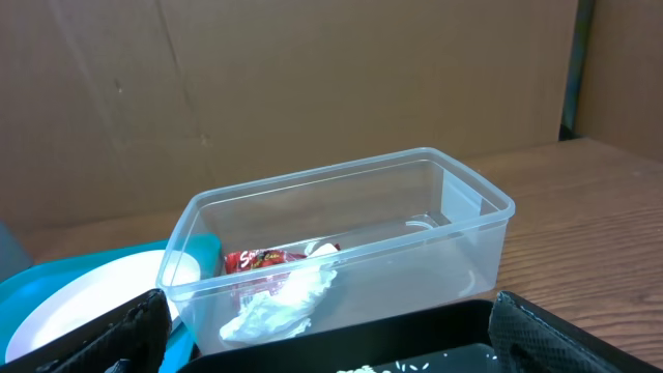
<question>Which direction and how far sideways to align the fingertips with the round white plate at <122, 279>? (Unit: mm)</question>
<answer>Left: 262 mm</answer>
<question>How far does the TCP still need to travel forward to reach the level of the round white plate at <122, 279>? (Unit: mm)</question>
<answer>260 mm</answer>
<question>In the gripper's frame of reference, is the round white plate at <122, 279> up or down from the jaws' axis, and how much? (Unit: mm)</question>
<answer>Down: 212 mm</answer>
